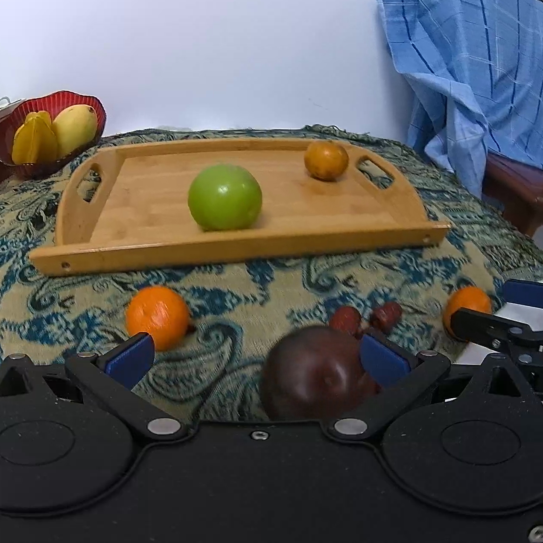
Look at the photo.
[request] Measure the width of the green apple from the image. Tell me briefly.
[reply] roughly 5.8 centimetres
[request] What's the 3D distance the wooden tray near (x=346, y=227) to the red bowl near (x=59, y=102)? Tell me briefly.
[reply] About 58.9 centimetres, straight-line.
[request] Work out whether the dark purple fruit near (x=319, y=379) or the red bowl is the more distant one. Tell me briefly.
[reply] The red bowl, I'd say.
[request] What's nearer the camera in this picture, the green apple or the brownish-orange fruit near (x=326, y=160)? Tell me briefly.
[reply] I'd say the green apple.
